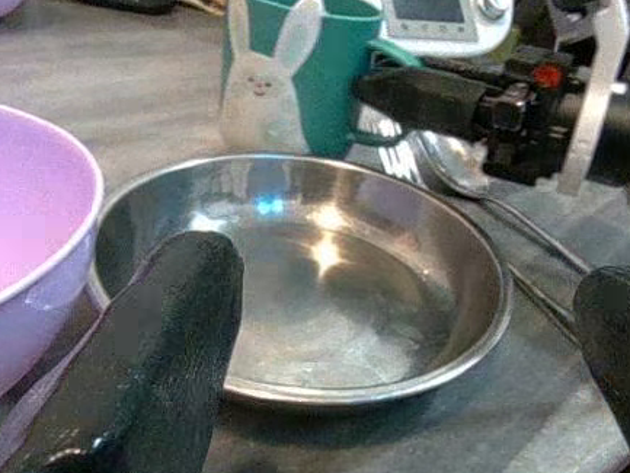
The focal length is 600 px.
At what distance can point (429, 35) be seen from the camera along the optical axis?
575 millimetres

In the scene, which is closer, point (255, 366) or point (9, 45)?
point (255, 366)

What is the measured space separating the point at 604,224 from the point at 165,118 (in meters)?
0.282

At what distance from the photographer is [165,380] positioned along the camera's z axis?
0.067 metres

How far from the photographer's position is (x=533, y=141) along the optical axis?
0.819 feet

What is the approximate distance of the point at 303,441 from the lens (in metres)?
0.182

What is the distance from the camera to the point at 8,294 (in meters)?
0.130

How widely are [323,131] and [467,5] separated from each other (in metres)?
0.398

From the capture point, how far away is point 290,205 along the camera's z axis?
0.274 m

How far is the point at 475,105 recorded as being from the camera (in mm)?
249

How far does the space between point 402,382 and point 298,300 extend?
77mm

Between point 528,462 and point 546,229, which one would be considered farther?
point 546,229

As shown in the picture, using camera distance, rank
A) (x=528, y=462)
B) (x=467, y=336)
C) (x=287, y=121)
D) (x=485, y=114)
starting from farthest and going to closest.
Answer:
(x=287, y=121), (x=485, y=114), (x=467, y=336), (x=528, y=462)

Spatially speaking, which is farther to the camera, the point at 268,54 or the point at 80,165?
the point at 268,54

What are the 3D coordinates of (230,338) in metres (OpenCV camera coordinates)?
(-0.013, 0.016, 0.097)

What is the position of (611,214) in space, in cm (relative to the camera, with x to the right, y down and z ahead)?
(19.1, -1.4, 36.3)

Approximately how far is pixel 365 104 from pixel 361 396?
0.166 metres

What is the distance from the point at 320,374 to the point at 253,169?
0.109 m

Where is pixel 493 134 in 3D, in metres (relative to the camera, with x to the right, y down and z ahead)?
(0.079, -0.045, 0.254)

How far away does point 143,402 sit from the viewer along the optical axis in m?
0.062

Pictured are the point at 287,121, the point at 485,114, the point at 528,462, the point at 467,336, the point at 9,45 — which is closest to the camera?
the point at 528,462

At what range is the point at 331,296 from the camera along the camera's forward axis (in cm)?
24.2

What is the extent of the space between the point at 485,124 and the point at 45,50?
0.355 m
